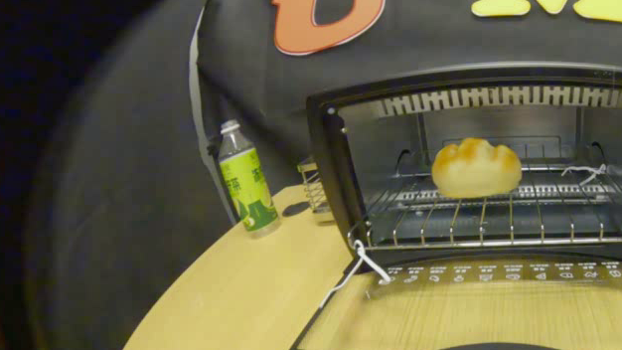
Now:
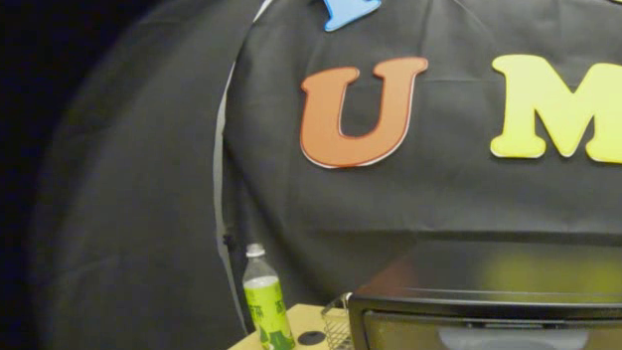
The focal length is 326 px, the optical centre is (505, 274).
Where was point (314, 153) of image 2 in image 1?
[289, 46]
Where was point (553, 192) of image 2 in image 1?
[542, 43]
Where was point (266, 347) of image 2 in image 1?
[247, 223]
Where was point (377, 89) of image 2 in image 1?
out of view
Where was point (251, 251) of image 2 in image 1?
[226, 127]
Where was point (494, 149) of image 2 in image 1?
[475, 10]
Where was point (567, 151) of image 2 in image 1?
[554, 9]
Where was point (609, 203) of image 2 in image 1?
[603, 55]
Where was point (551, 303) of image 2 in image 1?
[535, 66]
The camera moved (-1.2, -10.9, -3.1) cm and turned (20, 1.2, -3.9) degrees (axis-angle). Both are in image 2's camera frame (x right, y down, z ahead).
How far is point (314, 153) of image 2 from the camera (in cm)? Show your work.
Same point in image 1: (289, 46)
Lens distortion: too large to triangulate
Depth by eye ≈ 57.0 cm
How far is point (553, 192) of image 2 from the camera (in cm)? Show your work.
Same point in image 1: (542, 43)
Lens distortion: too large to triangulate
Depth by eye ≈ 62.1 cm
